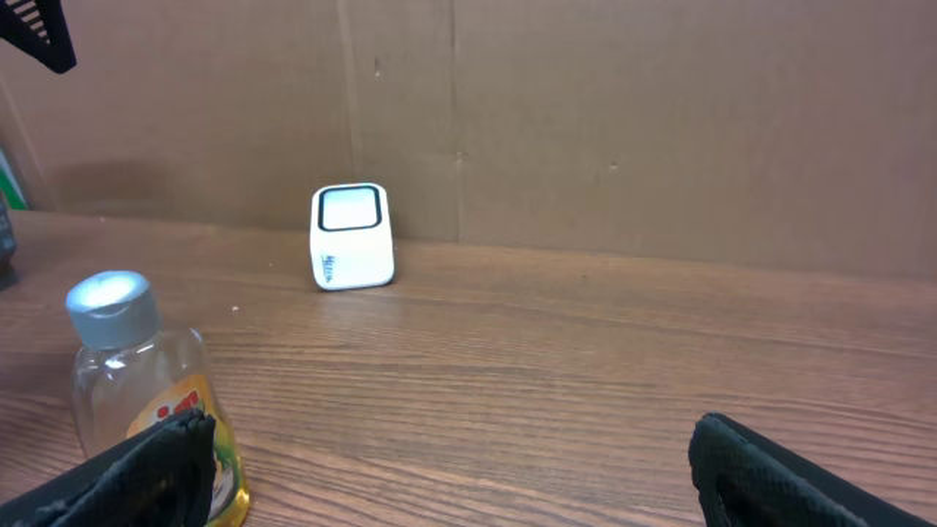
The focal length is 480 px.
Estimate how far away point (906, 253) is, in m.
0.528
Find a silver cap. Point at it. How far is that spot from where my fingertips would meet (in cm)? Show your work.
Where the fingertips would meet: pixel (463, 436), depth ≈ 9.5 cm
Silver cap: pixel (112, 308), depth ≈ 20.3 cm
Forward = object depth - fingertip depth = 20.3 - 9.5 = 10.8 cm
Right of the fingertips ≈ -15.1 cm
Down from the fingertips ≈ -1.5 cm
Straight-line distance = √(forward² + right² + down²) = √(10.8² + (-15.1)² + (-1.5)²) = 18.6 cm
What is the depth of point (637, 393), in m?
0.376
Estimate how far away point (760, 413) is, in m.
0.352
